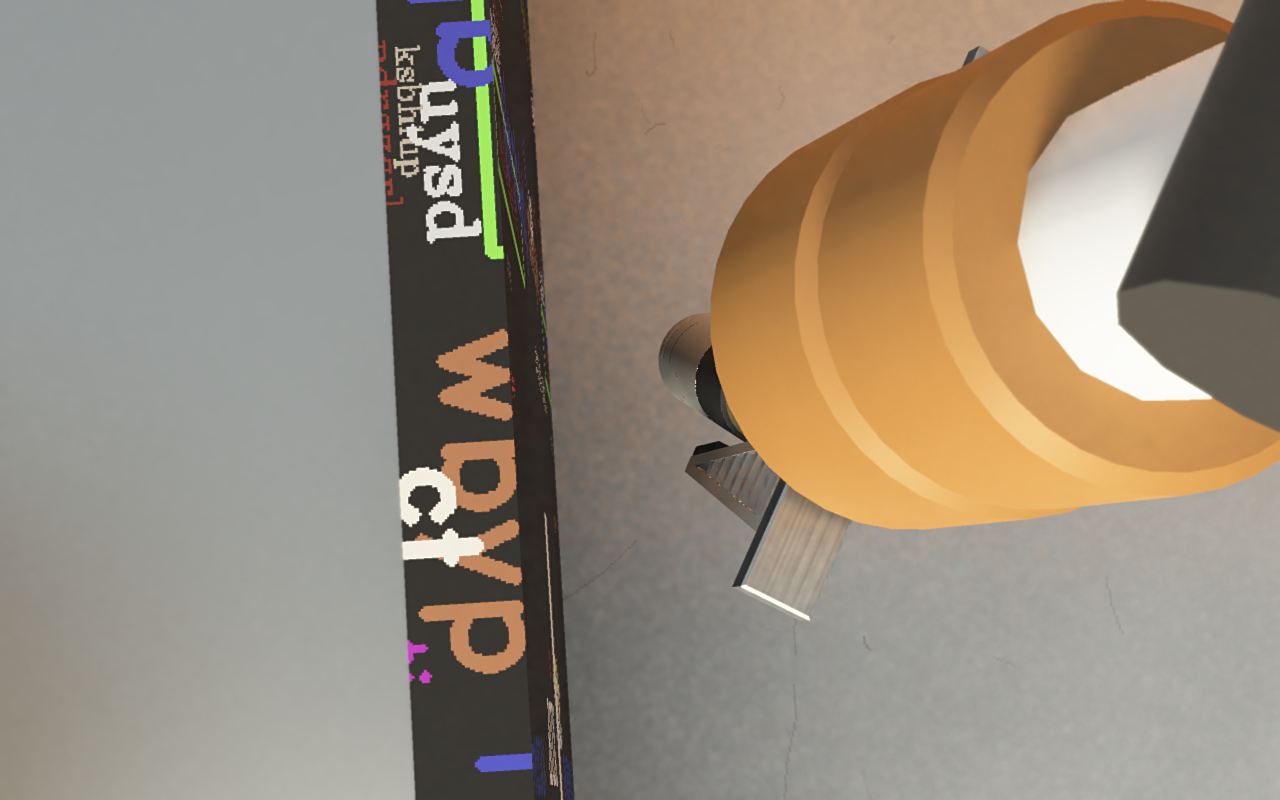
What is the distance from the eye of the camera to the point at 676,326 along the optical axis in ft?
1.831

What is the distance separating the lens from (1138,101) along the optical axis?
316 mm

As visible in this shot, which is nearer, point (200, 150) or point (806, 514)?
point (806, 514)

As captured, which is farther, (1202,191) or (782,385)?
(782,385)

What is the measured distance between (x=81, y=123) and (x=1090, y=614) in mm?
1080

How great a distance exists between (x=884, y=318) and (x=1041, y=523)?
356 millimetres

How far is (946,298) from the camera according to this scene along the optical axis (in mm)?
336

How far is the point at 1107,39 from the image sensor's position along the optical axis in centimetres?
34.4

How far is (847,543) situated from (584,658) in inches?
3.11

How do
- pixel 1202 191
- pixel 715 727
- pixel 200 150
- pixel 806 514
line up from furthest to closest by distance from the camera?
1. pixel 200 150
2. pixel 715 727
3. pixel 806 514
4. pixel 1202 191

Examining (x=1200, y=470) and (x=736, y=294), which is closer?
(x=1200, y=470)

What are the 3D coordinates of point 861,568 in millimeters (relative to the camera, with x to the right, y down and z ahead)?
(61, 46, 696)

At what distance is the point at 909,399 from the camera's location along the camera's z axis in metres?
0.358

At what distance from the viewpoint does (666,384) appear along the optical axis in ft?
1.833

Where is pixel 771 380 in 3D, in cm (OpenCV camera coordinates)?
(2.1, -0.3, 40.2)

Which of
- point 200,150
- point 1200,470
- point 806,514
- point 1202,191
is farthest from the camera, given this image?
point 200,150

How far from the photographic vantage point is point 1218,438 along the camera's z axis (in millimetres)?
343

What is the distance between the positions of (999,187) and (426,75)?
0.141m

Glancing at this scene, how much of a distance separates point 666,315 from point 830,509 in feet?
0.933

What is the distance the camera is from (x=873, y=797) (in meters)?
0.686

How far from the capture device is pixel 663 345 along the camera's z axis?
0.558 m

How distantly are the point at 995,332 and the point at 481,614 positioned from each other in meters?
0.129

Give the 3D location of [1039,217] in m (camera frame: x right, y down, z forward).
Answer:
(0.052, -0.024, 0.332)
